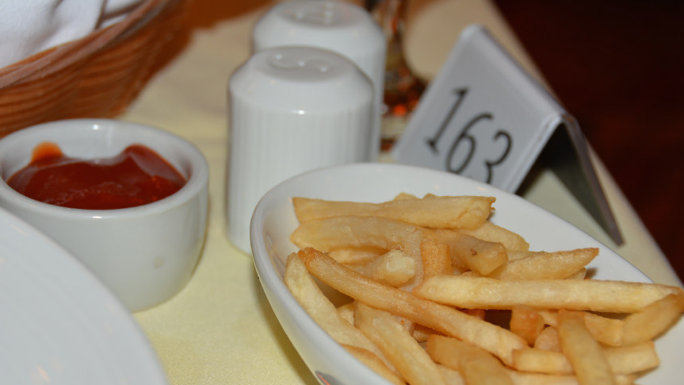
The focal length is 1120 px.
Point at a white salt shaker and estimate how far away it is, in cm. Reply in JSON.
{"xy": [290, 125], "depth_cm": 45.0}
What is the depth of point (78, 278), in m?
0.298
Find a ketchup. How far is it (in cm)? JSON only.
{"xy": [97, 178], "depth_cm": 42.3}
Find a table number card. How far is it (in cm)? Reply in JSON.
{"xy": [499, 126], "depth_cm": 49.5}
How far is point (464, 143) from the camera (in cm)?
51.4
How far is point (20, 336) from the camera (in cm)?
29.7
